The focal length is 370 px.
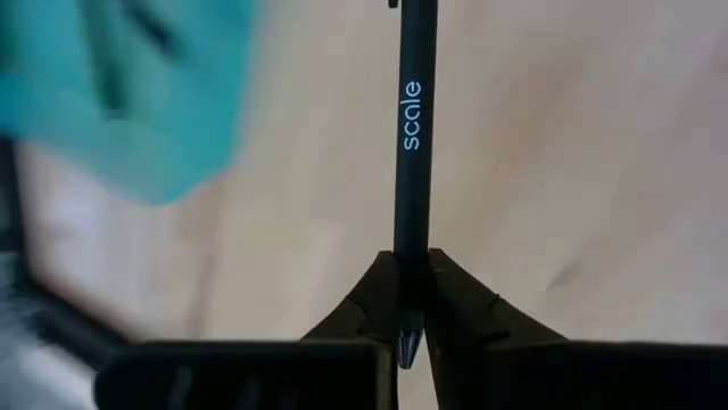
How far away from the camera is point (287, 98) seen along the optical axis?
9.60 inches

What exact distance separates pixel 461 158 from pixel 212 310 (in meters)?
0.256

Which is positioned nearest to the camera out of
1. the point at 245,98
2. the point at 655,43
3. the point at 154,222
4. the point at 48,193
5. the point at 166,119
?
the point at 655,43

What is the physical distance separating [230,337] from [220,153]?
0.557 feet

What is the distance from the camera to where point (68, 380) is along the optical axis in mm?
416

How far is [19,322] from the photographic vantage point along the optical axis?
1.360 feet

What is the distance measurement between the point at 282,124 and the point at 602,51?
0.189 m

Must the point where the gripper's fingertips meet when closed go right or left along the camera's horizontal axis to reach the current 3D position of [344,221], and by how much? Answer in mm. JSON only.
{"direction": "left", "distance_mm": 26}

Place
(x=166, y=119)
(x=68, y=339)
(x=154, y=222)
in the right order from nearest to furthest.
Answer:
(x=166, y=119) → (x=154, y=222) → (x=68, y=339)

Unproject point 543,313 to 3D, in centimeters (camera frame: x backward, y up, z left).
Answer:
(-23.0, -6.6, -11.1)

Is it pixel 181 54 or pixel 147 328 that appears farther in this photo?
pixel 147 328

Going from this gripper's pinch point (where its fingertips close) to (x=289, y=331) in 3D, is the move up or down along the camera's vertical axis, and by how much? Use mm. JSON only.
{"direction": "down", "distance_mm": 84}

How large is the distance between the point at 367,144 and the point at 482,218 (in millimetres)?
85

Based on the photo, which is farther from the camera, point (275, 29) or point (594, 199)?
point (275, 29)

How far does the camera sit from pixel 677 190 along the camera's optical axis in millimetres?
187

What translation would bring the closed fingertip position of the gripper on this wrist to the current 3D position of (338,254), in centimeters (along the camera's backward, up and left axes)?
(-15.8, -1.4, 3.1)

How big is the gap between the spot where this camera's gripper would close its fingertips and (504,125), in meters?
0.134

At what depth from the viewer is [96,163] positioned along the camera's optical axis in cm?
32.3

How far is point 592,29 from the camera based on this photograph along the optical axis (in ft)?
0.587

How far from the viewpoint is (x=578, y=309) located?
222 mm

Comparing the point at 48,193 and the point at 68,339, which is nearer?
the point at 48,193

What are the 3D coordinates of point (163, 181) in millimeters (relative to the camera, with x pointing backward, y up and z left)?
(-303, 23, 169)

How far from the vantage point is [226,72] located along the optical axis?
25.2cm

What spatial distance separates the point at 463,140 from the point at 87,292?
1.352ft

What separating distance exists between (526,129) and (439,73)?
0.057 metres

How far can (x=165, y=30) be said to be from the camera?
25.8cm

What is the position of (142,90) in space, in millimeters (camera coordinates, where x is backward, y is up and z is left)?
(-279, 91, 172)
